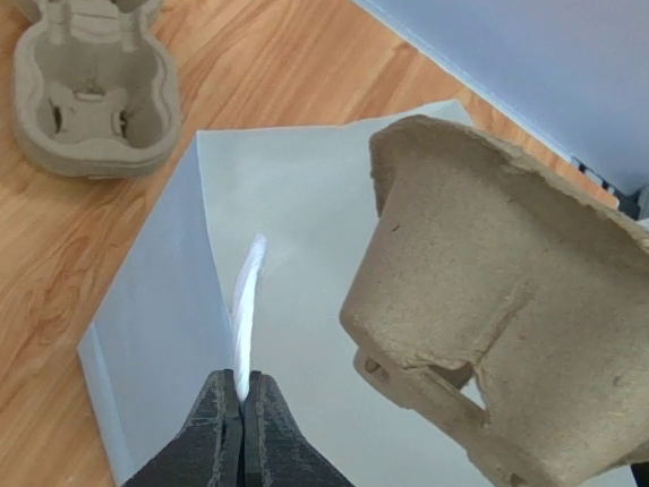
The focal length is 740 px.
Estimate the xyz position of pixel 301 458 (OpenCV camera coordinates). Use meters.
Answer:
(-0.003, 0.028, 0.096)

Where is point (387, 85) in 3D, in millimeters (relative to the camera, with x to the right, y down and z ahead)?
(53, -138, 670)

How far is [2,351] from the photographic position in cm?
43.7

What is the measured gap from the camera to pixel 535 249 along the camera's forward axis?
156 mm

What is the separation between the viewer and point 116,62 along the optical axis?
50.1 centimetres

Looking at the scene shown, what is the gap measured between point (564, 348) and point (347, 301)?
4.9 cm

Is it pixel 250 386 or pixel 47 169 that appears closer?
pixel 250 386

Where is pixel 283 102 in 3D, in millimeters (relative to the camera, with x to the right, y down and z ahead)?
(-35, -114, 612)

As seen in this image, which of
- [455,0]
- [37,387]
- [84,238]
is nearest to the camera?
[37,387]

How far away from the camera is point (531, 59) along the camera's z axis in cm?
74.7

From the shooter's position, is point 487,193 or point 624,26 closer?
point 487,193

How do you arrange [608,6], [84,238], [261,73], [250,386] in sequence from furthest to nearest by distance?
[608,6] > [261,73] > [84,238] > [250,386]

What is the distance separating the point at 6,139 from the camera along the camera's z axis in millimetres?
493

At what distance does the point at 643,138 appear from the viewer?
30.17 inches

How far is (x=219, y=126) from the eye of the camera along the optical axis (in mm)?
574

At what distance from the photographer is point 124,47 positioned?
0.497 metres

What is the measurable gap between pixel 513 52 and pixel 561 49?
1.72 inches

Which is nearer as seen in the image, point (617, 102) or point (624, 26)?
point (624, 26)

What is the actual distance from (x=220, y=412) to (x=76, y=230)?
1.342 ft

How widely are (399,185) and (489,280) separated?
30mm

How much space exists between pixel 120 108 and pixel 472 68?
396 millimetres

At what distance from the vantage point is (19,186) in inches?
19.07

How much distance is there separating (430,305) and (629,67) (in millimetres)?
631
